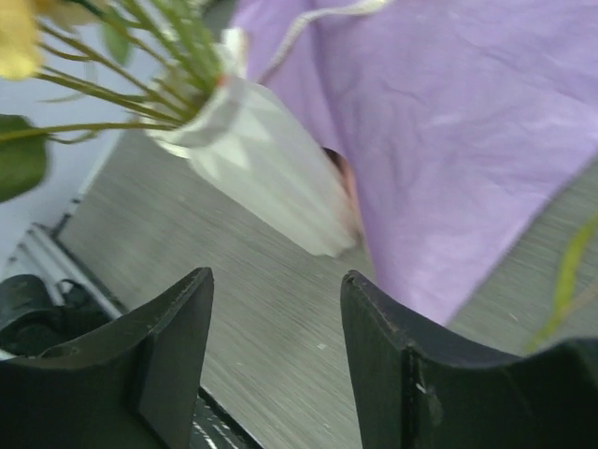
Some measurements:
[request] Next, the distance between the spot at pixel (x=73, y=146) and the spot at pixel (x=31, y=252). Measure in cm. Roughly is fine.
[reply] 20cm
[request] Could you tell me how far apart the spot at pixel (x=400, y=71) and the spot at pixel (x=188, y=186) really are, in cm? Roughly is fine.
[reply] 31cm
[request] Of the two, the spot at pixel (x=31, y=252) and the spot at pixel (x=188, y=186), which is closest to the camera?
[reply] the spot at pixel (x=188, y=186)
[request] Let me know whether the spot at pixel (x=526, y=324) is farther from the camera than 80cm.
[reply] nope
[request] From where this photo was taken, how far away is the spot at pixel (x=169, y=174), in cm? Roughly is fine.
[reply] 59cm
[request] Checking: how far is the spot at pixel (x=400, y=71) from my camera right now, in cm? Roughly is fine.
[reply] 47cm
